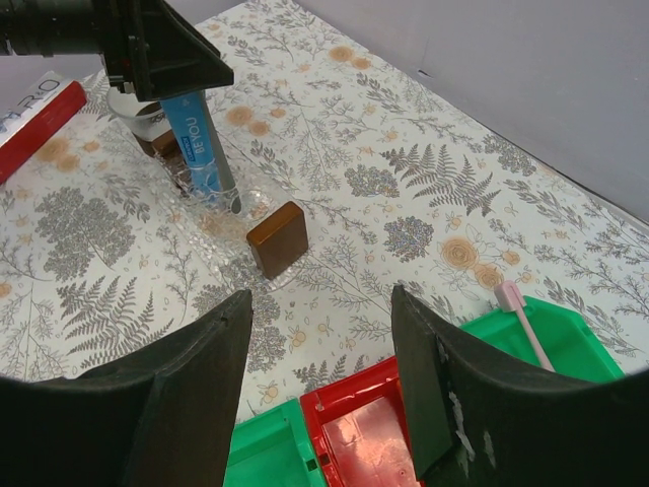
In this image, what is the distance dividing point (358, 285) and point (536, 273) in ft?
0.646

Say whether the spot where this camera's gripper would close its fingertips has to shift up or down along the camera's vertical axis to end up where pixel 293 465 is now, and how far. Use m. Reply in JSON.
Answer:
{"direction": "down", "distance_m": 0.171}

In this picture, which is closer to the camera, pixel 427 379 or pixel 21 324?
pixel 427 379

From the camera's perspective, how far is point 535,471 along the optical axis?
0.178ft

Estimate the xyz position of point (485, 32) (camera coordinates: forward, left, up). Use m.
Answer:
(0.493, -0.200, 0.268)

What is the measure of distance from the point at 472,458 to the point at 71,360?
44.6 cm

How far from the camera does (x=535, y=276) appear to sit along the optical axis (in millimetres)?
433

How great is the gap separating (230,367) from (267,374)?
0.957 ft

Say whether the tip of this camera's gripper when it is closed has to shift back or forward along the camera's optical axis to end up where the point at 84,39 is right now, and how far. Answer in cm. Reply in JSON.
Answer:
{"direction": "forward", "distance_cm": 11.2}

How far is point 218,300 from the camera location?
1.415 feet

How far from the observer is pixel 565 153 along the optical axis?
50.4 cm

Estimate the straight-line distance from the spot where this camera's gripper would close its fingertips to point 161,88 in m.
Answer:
0.251

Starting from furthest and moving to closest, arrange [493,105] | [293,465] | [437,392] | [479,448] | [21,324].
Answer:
[493,105] → [21,324] → [293,465] → [437,392] → [479,448]

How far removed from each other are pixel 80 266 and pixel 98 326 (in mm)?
84

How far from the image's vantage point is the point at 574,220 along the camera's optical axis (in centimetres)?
46.7

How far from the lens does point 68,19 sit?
252 mm

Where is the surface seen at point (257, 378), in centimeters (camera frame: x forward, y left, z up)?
(39.0, 6.6, -12.8)

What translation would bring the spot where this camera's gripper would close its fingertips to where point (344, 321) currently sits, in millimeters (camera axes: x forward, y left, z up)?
(266, -22, -57)

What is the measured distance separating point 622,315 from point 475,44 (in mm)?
367

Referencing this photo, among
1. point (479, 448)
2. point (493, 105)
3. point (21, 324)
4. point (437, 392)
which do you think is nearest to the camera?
point (479, 448)

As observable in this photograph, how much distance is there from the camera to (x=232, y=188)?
0.441 m

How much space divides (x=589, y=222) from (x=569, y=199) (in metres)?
0.037

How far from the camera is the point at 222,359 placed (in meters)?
0.106

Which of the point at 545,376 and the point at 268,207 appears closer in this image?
the point at 545,376

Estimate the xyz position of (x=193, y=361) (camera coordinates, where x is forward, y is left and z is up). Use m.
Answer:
(0.084, 0.028, -0.024)

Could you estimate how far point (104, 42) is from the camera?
26.8 centimetres
